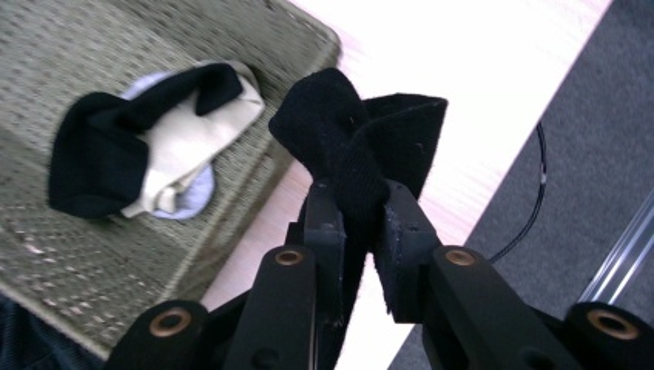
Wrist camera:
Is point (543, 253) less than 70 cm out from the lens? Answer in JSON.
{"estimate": false}
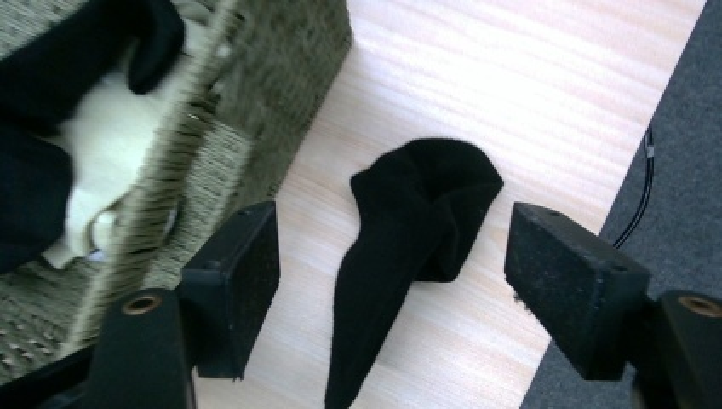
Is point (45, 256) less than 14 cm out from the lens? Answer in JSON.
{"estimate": false}
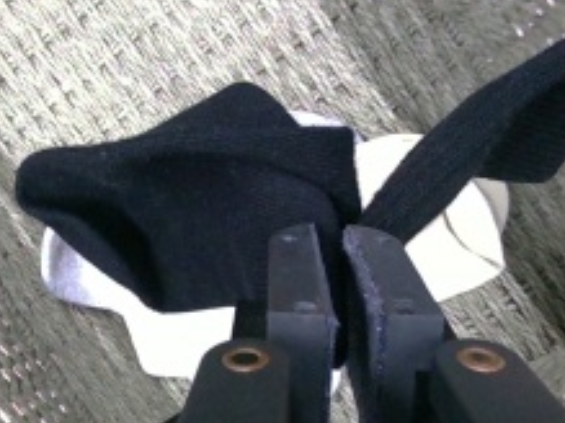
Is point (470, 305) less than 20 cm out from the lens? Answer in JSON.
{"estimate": false}
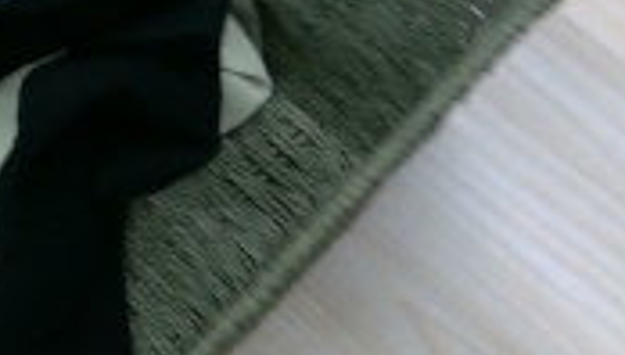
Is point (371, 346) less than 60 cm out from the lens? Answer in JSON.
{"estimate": true}
